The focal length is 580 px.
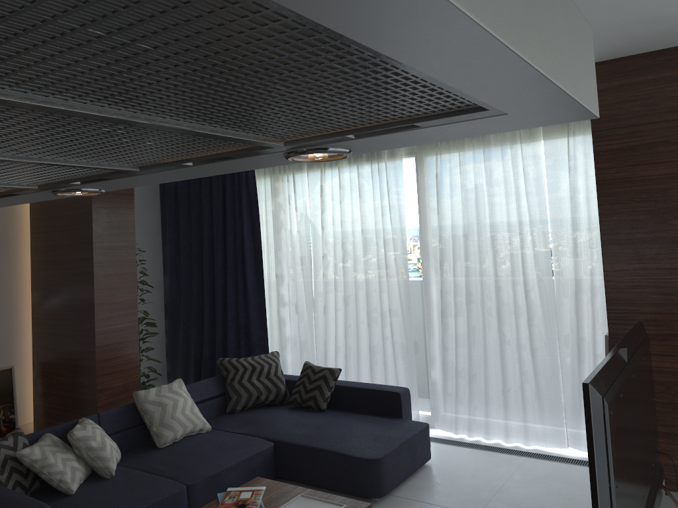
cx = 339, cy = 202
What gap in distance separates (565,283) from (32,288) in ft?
16.3

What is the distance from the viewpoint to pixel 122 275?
17.9 feet

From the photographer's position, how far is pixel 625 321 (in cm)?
281

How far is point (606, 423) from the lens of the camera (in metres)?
1.69

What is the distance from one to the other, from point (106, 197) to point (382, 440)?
3.25m

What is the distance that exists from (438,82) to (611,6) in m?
2.26

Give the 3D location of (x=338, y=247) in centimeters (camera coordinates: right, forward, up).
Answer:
(0, 585, -46)

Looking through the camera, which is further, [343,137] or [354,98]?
[343,137]

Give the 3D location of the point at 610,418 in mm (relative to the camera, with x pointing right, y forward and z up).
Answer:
(794, 1713, -635)

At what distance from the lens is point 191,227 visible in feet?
22.8

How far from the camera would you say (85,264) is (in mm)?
5306

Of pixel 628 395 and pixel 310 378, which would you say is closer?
pixel 628 395

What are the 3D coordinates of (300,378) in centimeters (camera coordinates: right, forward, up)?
(-33, 511, -155)

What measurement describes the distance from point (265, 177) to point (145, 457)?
10.3 feet

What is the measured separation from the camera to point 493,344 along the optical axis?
4906 mm

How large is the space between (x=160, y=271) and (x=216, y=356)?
4.36ft

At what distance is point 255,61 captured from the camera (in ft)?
0.77

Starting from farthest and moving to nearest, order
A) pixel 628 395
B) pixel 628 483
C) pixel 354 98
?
pixel 628 395 → pixel 628 483 → pixel 354 98

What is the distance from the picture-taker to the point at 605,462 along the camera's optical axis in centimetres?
167

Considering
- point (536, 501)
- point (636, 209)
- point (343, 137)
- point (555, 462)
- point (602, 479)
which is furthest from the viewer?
point (555, 462)

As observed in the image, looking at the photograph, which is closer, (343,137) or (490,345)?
(343,137)

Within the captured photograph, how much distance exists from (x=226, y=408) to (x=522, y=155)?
3294mm

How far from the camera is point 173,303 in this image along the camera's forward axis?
7025mm
